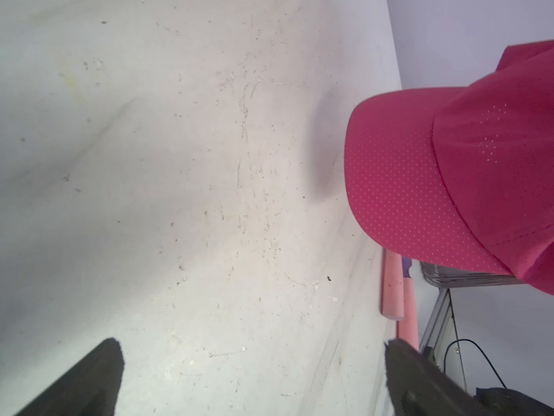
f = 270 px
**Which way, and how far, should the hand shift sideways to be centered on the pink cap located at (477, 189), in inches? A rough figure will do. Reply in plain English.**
Should be 6 inches right.

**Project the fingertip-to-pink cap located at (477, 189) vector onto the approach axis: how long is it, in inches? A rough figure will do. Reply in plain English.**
About 4 inches, forward only.

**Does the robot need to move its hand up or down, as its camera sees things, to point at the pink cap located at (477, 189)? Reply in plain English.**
The answer is up.

